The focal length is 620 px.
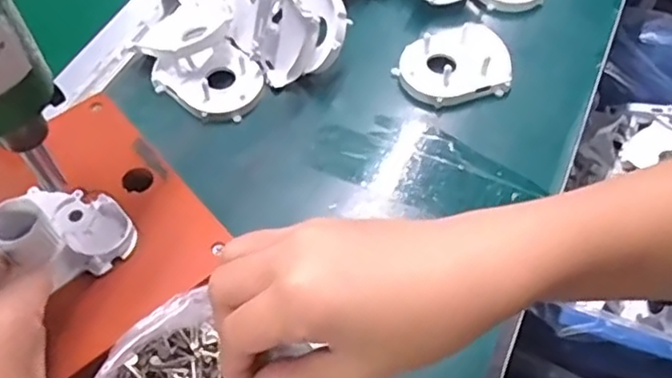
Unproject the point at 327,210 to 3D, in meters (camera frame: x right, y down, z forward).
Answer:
(-0.006, 0.015, 0.422)

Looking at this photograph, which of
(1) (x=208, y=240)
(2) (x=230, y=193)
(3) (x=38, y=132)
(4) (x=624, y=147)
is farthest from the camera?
(4) (x=624, y=147)

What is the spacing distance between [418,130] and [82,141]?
0.767ft

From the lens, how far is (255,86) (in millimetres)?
474

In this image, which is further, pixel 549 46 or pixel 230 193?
pixel 549 46

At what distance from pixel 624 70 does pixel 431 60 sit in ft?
1.24

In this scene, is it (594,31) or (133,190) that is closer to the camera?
(133,190)

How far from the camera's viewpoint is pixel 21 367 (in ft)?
0.79

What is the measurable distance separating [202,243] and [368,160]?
0.16 m

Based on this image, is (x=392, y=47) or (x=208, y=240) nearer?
(x=208, y=240)

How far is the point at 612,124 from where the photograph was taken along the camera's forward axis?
0.76 meters

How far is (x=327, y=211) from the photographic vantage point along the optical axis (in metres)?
0.42

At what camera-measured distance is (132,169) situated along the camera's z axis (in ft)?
1.17

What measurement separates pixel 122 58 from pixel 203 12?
7.5cm

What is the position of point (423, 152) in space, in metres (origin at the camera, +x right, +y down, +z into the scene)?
(0.063, -0.026, 0.450)

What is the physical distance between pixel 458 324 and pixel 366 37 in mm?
339

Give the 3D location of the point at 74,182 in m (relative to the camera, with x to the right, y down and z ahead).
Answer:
(-0.149, -0.004, 0.352)

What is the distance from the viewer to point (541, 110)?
18.69 inches

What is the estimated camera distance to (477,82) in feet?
1.57

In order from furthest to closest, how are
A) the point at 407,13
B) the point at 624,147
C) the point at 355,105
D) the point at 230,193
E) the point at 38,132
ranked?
the point at 624,147 > the point at 407,13 > the point at 355,105 > the point at 230,193 > the point at 38,132

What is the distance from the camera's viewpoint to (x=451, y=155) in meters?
0.45

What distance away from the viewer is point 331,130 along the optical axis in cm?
46.1

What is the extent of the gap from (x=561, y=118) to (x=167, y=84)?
30.1 centimetres
